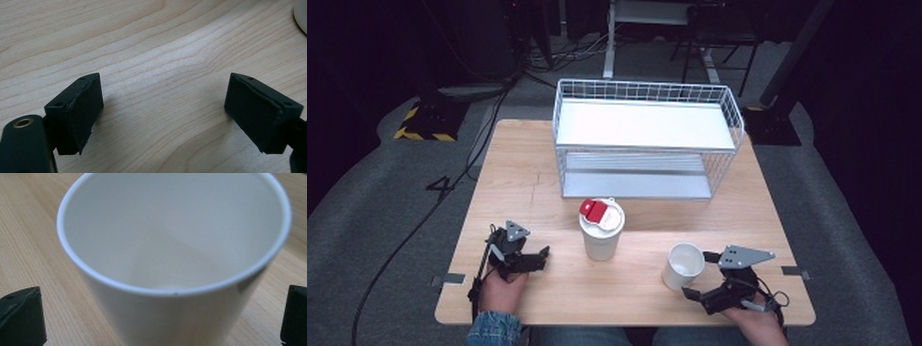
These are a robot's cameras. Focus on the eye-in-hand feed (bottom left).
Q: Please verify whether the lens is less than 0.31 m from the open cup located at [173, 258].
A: yes
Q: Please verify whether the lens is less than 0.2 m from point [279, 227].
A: yes
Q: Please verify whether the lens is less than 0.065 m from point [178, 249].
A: no
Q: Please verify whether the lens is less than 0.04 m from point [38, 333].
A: no
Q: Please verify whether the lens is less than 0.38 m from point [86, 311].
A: yes
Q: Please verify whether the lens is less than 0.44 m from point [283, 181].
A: yes
